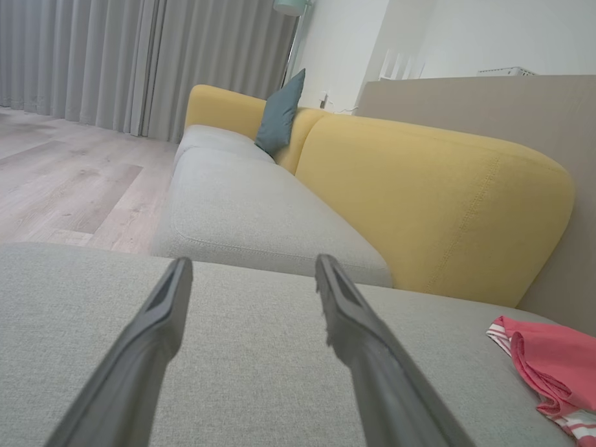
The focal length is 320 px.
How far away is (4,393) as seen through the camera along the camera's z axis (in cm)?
19.0

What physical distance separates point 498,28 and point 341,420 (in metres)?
1.753

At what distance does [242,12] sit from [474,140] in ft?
10.808

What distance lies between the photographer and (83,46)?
290.7 centimetres

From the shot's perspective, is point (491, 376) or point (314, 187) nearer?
point (491, 376)

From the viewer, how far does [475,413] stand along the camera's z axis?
325mm

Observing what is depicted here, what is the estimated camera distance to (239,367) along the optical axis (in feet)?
0.927

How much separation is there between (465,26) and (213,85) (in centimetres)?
253.2

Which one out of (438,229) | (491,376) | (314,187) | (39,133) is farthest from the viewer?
(39,133)

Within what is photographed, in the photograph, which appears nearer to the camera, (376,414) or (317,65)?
(376,414)

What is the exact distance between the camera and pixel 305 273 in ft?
2.273

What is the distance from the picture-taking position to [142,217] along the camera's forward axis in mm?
1400

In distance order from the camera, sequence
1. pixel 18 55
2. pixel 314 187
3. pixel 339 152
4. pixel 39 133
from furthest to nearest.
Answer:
pixel 18 55, pixel 39 133, pixel 314 187, pixel 339 152

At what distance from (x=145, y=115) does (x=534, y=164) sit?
3.508m

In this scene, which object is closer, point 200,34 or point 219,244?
point 219,244

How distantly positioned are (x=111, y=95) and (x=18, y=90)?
928 mm

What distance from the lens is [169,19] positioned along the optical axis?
120.72 inches

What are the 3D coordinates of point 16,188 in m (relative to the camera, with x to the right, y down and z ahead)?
(-1.294, -0.168, 1.279)

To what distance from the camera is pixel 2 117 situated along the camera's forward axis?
95.78 inches

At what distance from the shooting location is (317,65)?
2.658 meters

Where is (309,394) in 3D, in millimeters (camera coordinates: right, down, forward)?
(10, 154, 281)

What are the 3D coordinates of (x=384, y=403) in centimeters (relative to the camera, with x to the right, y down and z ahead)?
(1.7, 3.5, 6.3)

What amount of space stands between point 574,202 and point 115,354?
3.400 ft
